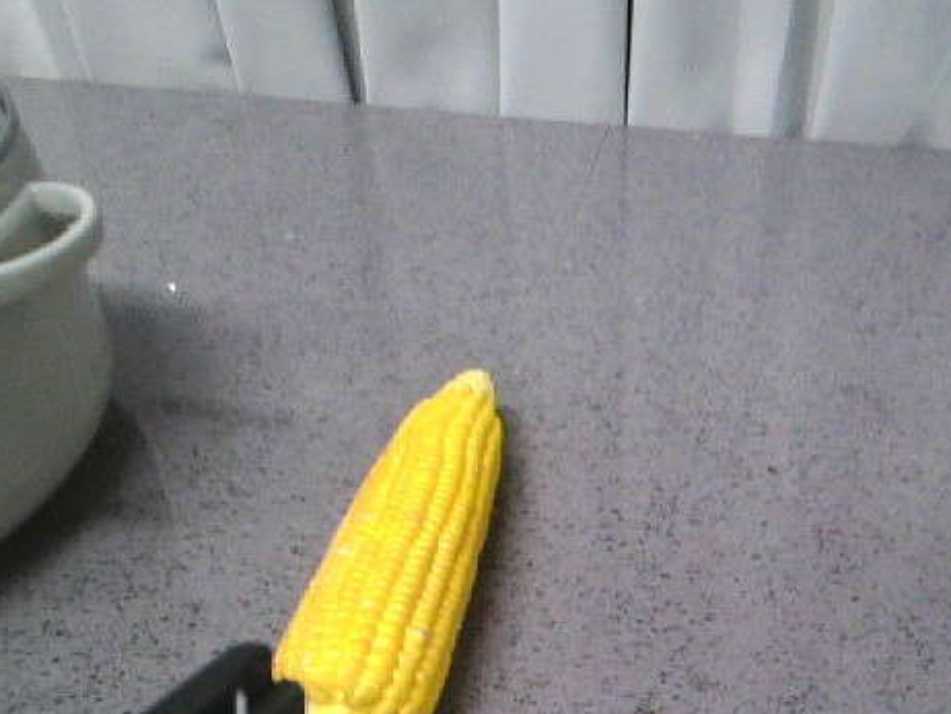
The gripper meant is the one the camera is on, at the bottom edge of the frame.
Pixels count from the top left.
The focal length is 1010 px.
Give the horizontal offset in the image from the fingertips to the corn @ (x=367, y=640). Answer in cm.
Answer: 7.6 cm to the left.
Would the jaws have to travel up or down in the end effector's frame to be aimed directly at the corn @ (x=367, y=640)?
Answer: Down.
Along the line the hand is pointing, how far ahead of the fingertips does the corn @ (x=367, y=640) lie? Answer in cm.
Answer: ~16.0 cm.
